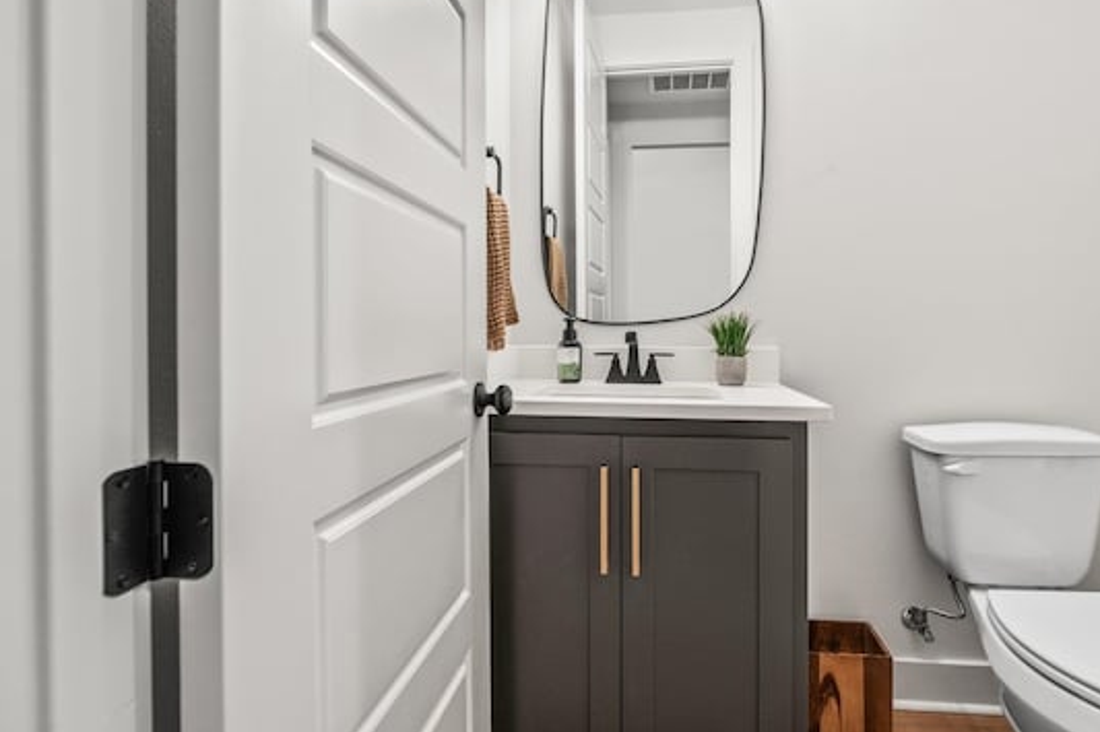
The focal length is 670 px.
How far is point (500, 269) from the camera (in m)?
1.587
